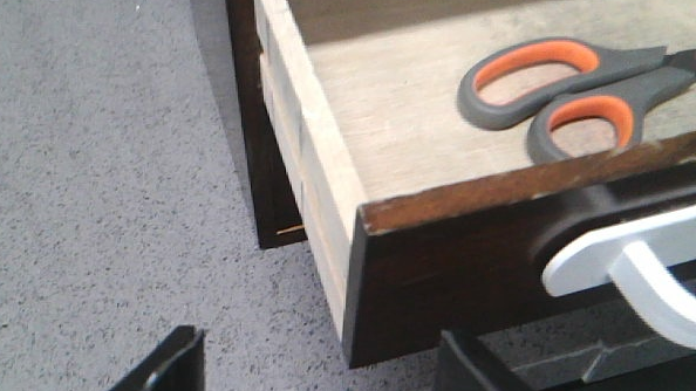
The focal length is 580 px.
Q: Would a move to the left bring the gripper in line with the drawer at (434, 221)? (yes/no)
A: No
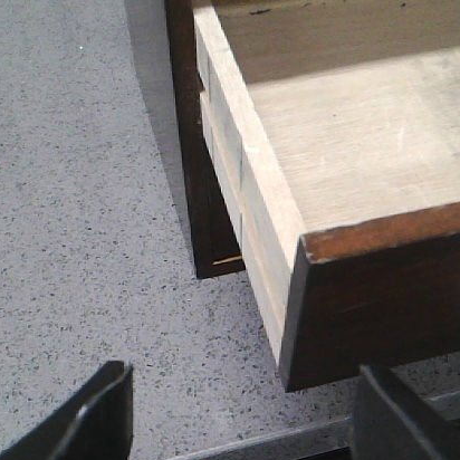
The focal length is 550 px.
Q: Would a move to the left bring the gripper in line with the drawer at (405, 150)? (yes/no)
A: No
